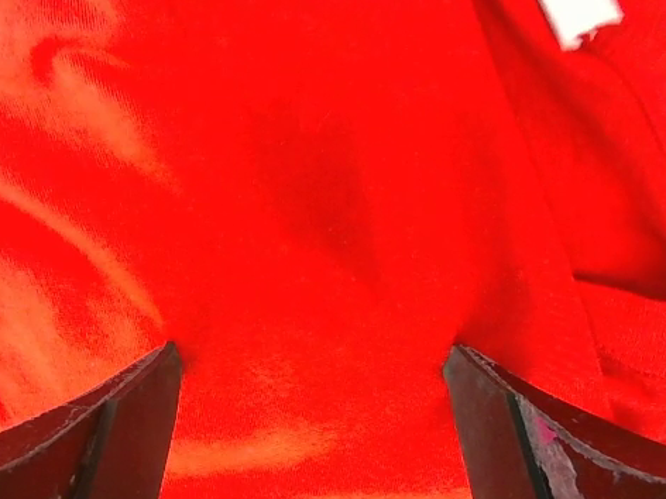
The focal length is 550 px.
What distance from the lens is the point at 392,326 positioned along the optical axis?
0.138 metres

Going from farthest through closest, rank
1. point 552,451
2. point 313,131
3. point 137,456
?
point 313,131 → point 137,456 → point 552,451

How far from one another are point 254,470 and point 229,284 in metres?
0.054

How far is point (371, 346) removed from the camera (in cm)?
13.9

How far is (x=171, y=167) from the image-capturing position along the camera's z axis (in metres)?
0.132

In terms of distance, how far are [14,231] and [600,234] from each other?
0.146 m

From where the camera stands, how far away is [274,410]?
0.462 feet

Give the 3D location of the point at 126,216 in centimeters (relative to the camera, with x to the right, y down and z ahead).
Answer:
(-5.1, -0.8, 13.5)

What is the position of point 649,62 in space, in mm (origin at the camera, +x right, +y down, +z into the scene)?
(70, -41, 125)

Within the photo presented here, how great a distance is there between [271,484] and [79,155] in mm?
101

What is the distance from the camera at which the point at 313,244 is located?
0.135 metres

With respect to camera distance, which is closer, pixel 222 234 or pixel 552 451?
pixel 552 451

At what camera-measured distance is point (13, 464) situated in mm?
72

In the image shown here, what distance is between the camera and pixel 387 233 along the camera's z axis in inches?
5.26

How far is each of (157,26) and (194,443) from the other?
10.4 centimetres

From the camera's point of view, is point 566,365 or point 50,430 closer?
point 50,430

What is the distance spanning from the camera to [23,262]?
138mm

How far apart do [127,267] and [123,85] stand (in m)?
0.043

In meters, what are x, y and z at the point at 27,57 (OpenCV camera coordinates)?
(-0.072, -0.045, 0.130)

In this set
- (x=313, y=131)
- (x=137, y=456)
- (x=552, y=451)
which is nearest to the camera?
(x=552, y=451)

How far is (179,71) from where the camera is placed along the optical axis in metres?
0.128
